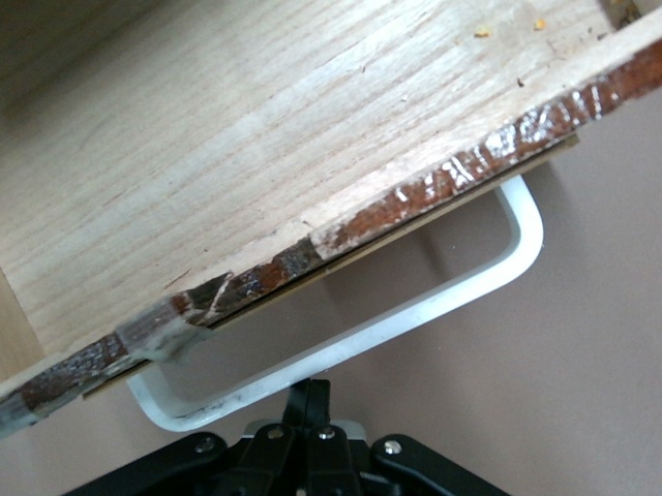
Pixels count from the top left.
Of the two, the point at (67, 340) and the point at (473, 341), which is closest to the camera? The point at (67, 340).
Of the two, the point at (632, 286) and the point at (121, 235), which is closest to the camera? The point at (121, 235).
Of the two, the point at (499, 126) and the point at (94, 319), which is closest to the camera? The point at (499, 126).
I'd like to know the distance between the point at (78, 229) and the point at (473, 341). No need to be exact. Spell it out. Ten inches.
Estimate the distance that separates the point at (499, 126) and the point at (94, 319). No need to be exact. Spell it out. Eight inches.
